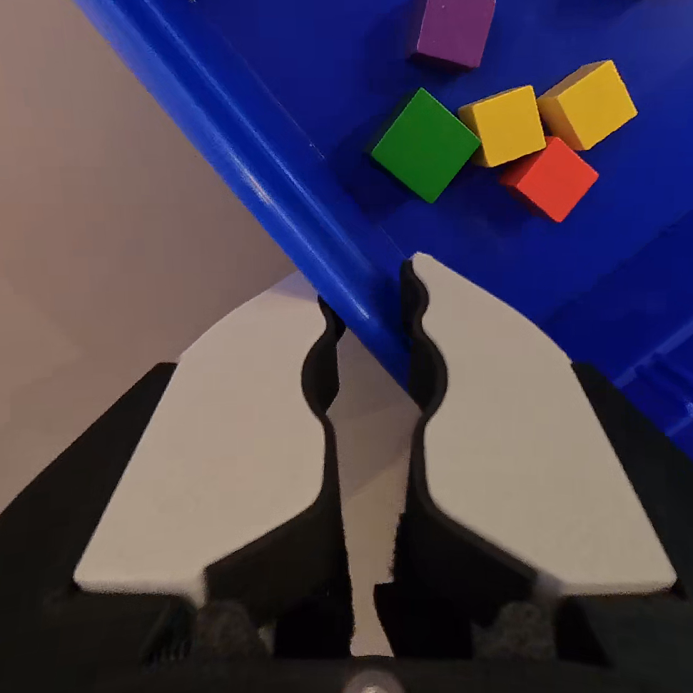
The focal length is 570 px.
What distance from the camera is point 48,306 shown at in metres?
0.205

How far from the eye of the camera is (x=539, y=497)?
7.2cm

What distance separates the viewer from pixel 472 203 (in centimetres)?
20.0

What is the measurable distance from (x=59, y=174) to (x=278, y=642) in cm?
19.2

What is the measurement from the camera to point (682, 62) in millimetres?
186

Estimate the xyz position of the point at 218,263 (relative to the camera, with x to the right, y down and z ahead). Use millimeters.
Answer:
(-45, -30, 204)

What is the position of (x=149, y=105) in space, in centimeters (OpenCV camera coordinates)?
(-6.3, -7.8, 18.4)

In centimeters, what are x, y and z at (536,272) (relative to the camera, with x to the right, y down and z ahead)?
(7.1, -2.8, 21.0)

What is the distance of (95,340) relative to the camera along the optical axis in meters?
0.211

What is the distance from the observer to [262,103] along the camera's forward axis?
162mm

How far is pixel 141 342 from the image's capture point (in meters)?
0.212

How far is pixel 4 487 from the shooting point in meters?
0.228

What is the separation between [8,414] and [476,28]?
0.208 meters

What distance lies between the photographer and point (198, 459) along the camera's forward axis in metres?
0.079
